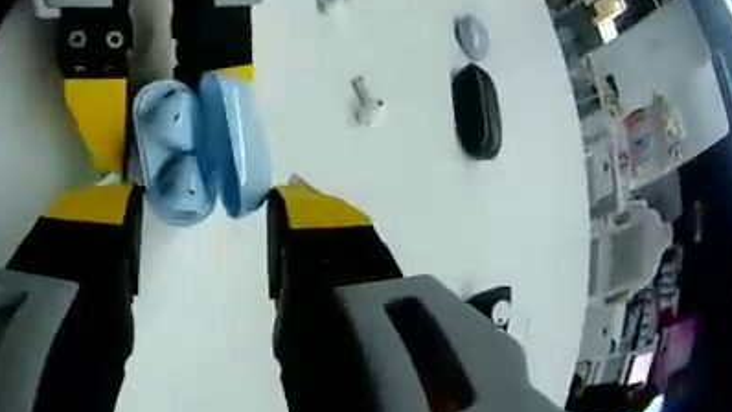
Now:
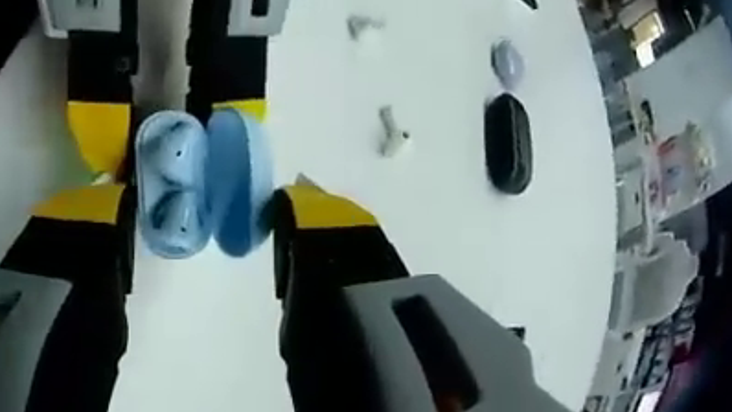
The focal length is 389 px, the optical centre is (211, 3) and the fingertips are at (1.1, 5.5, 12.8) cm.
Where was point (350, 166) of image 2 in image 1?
[331, 134]
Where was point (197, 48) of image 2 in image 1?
[183, 22]
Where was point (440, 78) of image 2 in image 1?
[409, 50]
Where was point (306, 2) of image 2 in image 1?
out of view
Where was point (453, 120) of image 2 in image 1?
[423, 90]
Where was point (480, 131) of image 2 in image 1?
[449, 100]
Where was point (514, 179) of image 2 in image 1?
[484, 146]
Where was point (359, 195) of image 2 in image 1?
[349, 192]
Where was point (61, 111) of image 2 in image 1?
[56, 91]
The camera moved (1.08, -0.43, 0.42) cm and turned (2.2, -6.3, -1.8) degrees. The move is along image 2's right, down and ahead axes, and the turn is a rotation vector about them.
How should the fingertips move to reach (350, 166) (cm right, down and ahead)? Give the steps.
In image 1: (331, 134)
Lens distortion: too large to triangulate
Estimated depth ~ 18.4 cm
Right of the camera ~ 7.3 cm
Down from the camera ~ 8.6 cm
From the fingertips = (right, down, depth) - fingertips = (7.3, 8.6, 18.4) - (1.1, 5.5, 12.8) = (6.2, 3.1, 5.6) cm
Between the fingers? no
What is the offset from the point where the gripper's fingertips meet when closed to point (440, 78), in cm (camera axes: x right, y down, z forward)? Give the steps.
In image 1: (409, 50)
Lens distortion: too large to triangulate
Estimated depth ~ 25.7 cm
Right of the camera ~ 17.5 cm
Down from the camera ~ 5.7 cm
From the fingertips = (right, down, depth) - fingertips = (17.5, 5.7, 25.7) - (1.1, 5.5, 12.8) = (16.4, 0.2, 12.9) cm
Between the fingers? no
